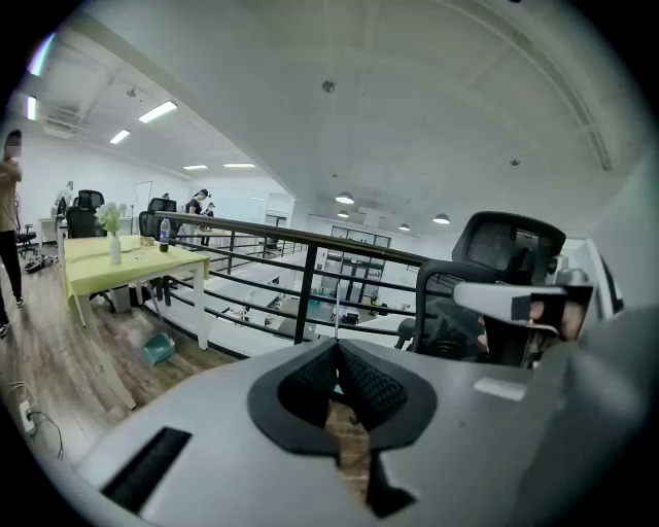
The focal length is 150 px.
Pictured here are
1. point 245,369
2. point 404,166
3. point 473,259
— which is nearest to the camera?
point 245,369

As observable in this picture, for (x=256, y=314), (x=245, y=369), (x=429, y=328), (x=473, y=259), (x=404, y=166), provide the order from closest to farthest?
(x=245, y=369) < (x=473, y=259) < (x=429, y=328) < (x=404, y=166) < (x=256, y=314)

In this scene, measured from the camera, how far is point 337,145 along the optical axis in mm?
3150

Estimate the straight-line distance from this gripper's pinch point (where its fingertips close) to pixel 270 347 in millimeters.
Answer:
1278

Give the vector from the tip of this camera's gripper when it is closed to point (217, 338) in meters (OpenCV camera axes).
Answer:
(-0.927, 0.557, 0.912)

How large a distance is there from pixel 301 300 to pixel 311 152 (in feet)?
11.86

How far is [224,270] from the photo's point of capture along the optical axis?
7.675ft

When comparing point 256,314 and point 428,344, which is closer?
point 428,344

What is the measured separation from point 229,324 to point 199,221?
90.7 centimetres

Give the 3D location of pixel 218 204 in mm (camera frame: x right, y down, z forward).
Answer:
(-4147, -2149, 4805)

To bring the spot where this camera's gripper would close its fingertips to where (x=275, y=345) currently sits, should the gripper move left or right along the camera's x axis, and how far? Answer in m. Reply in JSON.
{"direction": "left", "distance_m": 0.464}

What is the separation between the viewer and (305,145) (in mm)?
2862

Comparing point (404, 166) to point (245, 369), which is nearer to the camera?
point (245, 369)

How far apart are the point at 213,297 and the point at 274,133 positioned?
2.70 meters

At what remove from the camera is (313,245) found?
973mm

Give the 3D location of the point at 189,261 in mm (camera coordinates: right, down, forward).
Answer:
(-855, -4, 751)

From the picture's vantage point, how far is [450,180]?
3248mm

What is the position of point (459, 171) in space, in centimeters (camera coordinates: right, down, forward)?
(310.9, -222.5, 283.3)

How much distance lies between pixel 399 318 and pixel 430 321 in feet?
8.48

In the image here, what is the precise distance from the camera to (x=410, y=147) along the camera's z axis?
280.6cm

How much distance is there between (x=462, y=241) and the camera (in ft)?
1.31

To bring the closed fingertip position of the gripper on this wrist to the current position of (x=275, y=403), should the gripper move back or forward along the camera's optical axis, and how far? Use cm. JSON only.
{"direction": "back", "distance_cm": 6.6}

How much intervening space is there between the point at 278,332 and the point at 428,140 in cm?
413.6

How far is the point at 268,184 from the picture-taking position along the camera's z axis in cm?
487.8

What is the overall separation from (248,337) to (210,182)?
6.34m

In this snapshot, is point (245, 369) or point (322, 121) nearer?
point (245, 369)

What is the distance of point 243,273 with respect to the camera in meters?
2.70
